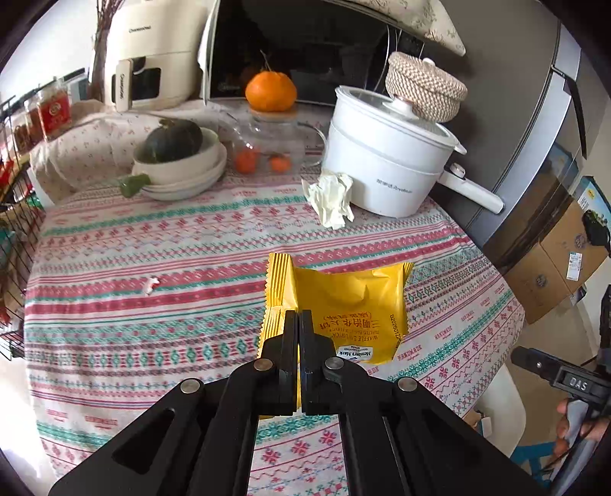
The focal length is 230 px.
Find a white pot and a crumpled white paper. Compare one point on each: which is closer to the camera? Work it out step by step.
White pot: pixel (390, 160), depth ≈ 28.9 cm
Crumpled white paper: pixel (331, 198), depth ≈ 32.6 cm
Comparison: 28.9 < 32.6
Closer: white pot
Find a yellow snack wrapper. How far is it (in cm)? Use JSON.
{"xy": [344, 301], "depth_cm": 14.3}
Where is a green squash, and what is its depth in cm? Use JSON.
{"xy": [174, 153], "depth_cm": 28.3}
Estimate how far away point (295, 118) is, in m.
0.326
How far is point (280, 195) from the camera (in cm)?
36.6
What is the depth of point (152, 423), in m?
0.046
